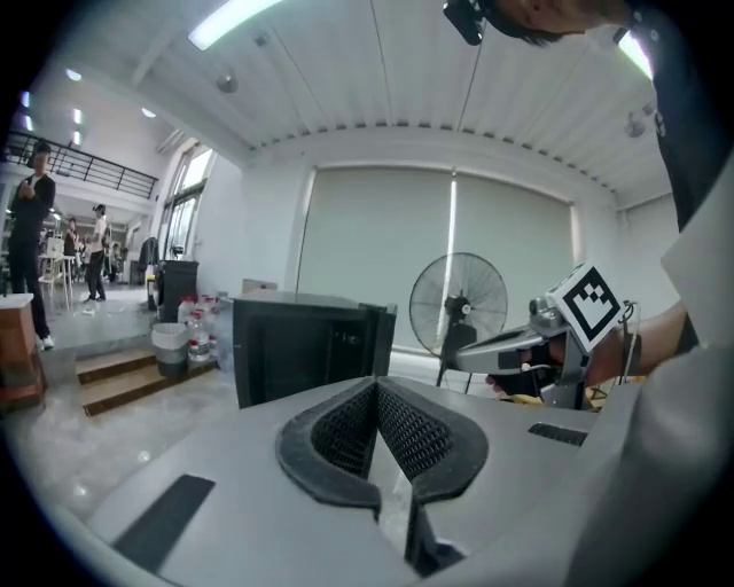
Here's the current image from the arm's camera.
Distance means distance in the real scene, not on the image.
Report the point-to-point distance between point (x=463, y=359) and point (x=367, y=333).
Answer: 0.34 m.
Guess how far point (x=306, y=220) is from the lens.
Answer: 2.07 m.
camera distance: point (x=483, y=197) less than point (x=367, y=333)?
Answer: No.
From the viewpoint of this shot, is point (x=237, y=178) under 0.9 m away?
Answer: No.
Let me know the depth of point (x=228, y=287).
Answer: 2.06 m.
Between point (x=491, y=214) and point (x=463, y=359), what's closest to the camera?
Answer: Point (x=463, y=359).
